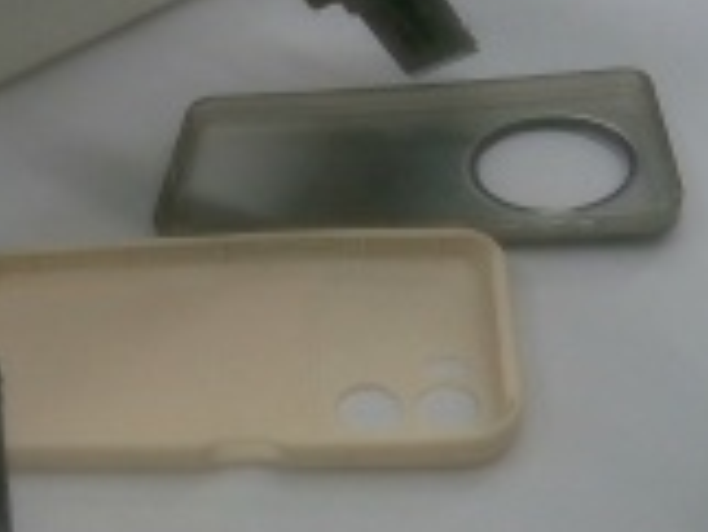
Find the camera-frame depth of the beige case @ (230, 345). Looks like 27.4 centimetres.
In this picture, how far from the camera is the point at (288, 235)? Somewhere near 29.7 centimetres.
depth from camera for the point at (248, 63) I'd estimate 39.0 centimetres.
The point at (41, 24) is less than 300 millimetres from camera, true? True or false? False.
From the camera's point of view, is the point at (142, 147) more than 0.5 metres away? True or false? False.
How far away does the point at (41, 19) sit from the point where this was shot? Its depth is about 38.4 centimetres.
